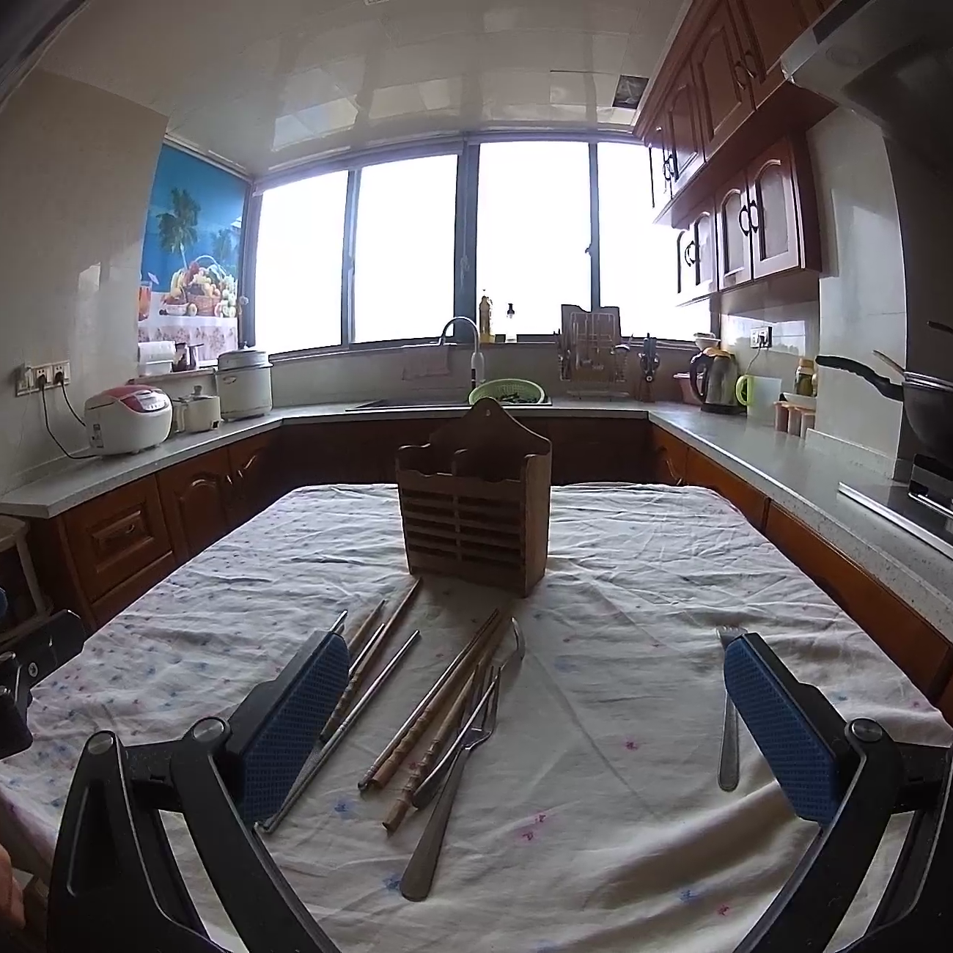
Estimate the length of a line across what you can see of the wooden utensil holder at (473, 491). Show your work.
Physical size ≈ 18.7 cm
Edge pixels: (467, 580), (477, 403)
Size in pixels = √((477 - 467)² + (580 - 403)²) = 177 px
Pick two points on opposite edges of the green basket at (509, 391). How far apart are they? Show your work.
Physical size ≈ 30.2 cm
Edge pixels: (471, 392), (543, 391)
Size in pixels = √((543 - 471)² + (392 - 391)²) = 72 px
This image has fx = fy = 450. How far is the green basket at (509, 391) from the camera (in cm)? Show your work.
Distance from the camera = focal length × physical size / size in pixels = 450 × 30.2 / 72 = 188.8 cm
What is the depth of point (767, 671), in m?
0.083
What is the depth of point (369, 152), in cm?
182.9
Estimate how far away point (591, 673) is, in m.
0.323
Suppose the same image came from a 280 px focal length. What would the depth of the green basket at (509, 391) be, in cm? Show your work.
Distance from the camera = focal length × physical size / size in pixels = 280 × 30.2 / 72 = 117.4 cm
